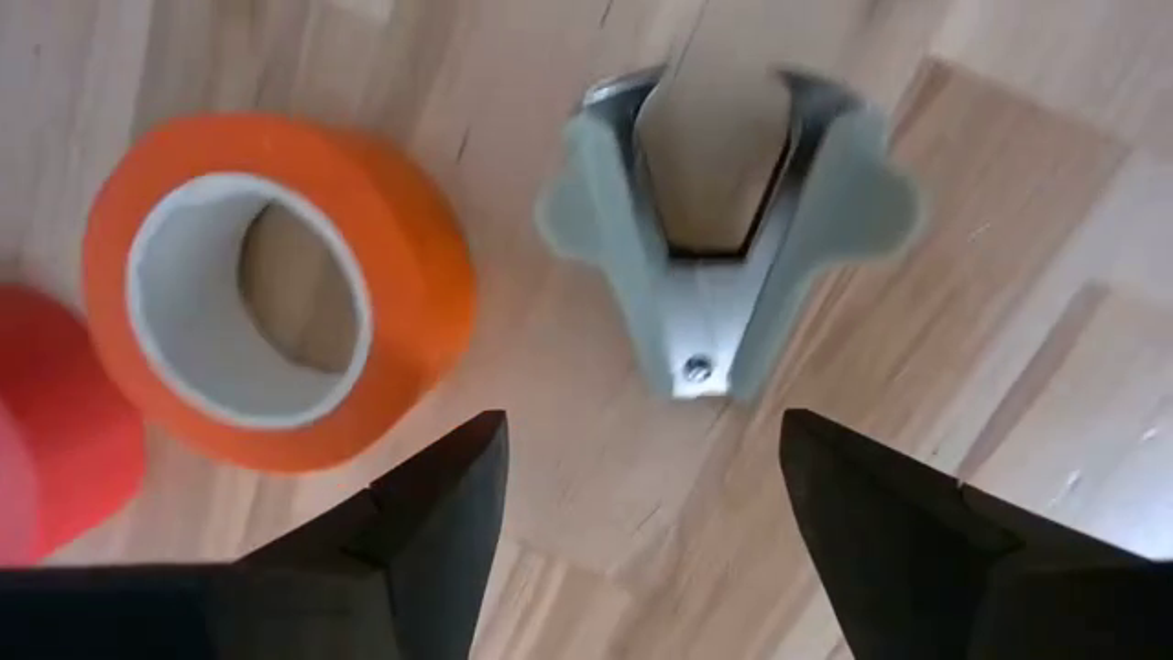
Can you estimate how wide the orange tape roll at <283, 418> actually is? roughly 6.5 centimeters
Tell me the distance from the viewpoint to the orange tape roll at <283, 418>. Depth: 10.3 centimeters.
